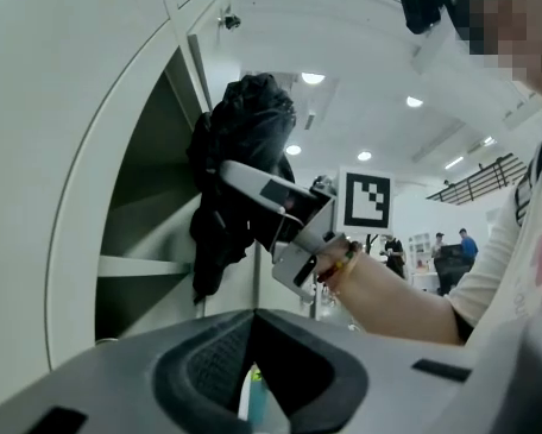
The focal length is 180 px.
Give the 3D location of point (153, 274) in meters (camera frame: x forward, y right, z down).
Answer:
(0.201, -0.154, 0.076)

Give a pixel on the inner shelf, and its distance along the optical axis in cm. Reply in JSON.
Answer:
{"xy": [145, 266], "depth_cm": 18.5}

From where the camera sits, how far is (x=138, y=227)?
351 mm

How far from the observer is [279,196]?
175 mm

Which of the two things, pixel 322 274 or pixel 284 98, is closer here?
pixel 284 98

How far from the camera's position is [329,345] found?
0.064 metres

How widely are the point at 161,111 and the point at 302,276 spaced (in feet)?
0.961

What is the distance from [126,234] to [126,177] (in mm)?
159

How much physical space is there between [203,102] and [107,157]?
0.668 feet

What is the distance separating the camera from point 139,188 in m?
0.378

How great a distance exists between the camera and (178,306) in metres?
0.318

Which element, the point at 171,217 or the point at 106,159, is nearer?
the point at 106,159

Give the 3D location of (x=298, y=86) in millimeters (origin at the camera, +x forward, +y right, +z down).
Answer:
(3488, 665, -2877)

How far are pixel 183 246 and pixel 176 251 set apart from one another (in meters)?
0.019

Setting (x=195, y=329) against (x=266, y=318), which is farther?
(x=266, y=318)

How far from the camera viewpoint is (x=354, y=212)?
0.166m

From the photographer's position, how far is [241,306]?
32.5 centimetres

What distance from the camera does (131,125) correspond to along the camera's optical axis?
0.304 feet
